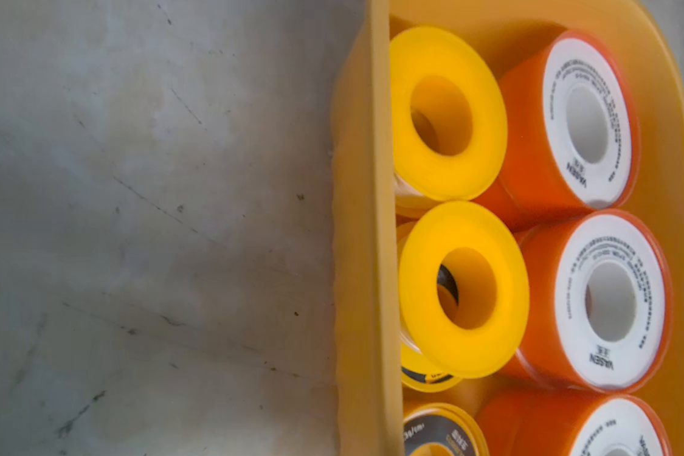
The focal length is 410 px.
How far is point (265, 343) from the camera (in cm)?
15.5
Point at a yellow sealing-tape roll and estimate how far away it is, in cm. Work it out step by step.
Position in the image: (444, 87)
Endpoints: (445, 30), (453, 199)
Apparent size = sqrt((453 - 445)^2 + (199 - 30)^2) = 169 px
True size ≈ 5.7 cm
Distance from the camera = focal length * true size / apparent size = 410 * 5.7 / 169 = 13.8 cm
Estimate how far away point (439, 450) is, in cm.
16.6
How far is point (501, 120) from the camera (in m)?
0.154
